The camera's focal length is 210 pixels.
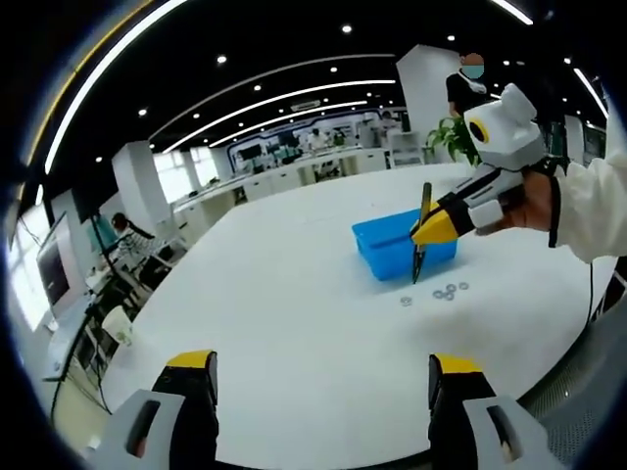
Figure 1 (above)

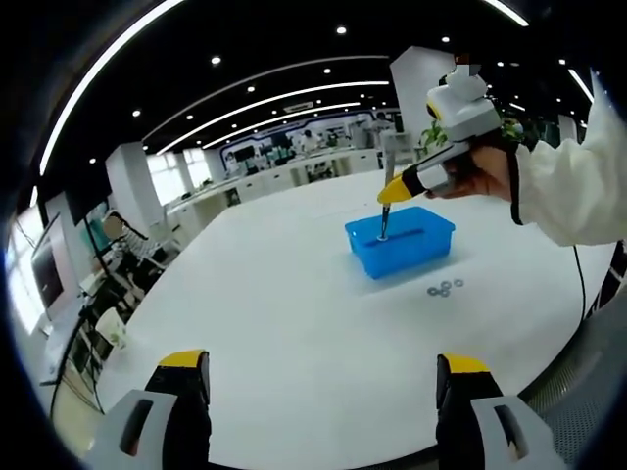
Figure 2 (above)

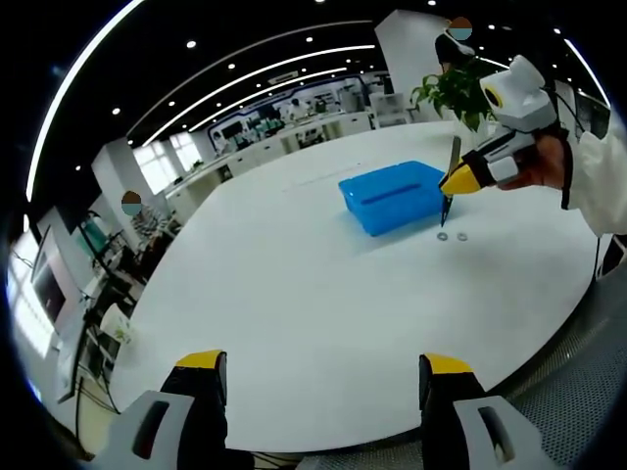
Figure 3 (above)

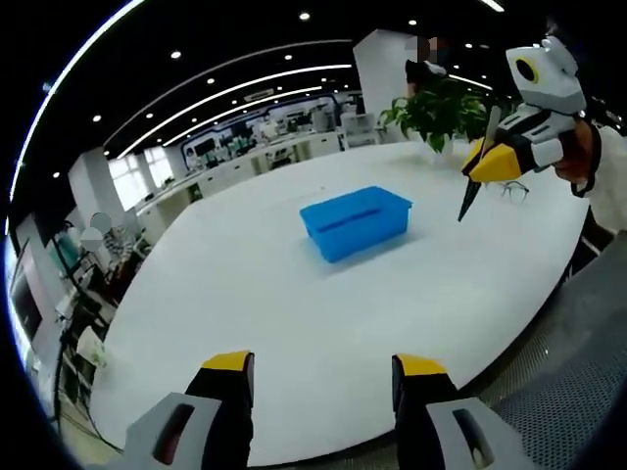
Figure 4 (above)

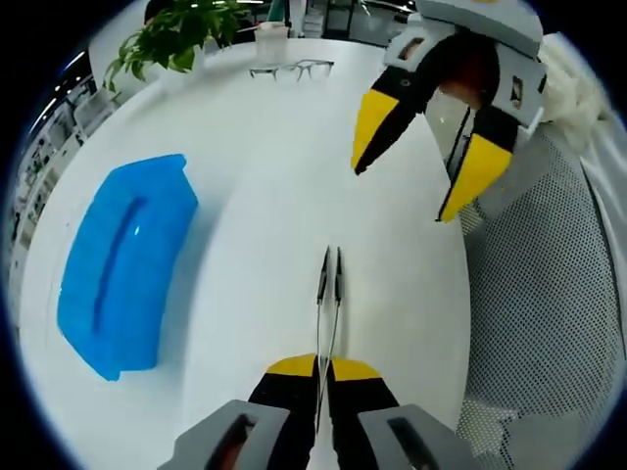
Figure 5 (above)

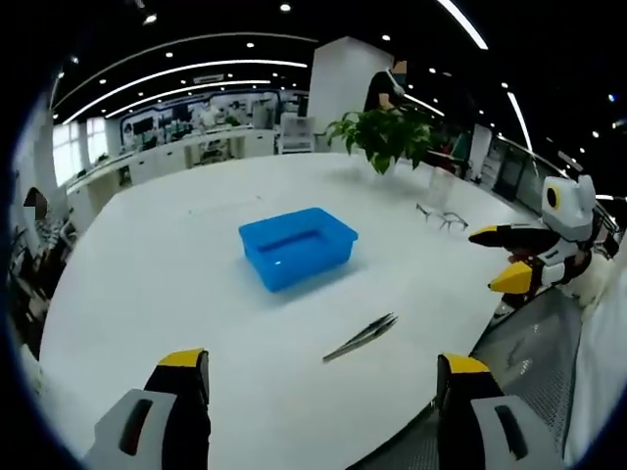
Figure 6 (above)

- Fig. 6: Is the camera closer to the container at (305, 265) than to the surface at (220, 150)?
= yes
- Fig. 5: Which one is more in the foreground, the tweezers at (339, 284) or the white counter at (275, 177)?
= tweezers
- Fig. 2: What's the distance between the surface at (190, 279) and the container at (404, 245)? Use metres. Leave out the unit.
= 0.489
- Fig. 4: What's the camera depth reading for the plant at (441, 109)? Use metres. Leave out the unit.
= 0.459
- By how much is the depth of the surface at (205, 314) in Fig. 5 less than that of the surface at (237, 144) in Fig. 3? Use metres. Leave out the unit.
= 4.420
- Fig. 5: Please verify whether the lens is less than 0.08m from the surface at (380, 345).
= no
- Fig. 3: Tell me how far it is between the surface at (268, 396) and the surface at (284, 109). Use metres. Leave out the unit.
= 5.803
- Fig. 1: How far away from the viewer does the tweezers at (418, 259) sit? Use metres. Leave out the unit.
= 0.221
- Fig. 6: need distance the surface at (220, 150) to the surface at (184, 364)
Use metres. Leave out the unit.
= 4.464
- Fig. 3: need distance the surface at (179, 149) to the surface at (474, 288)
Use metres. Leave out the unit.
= 6.773
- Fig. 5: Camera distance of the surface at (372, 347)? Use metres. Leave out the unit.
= 0.129
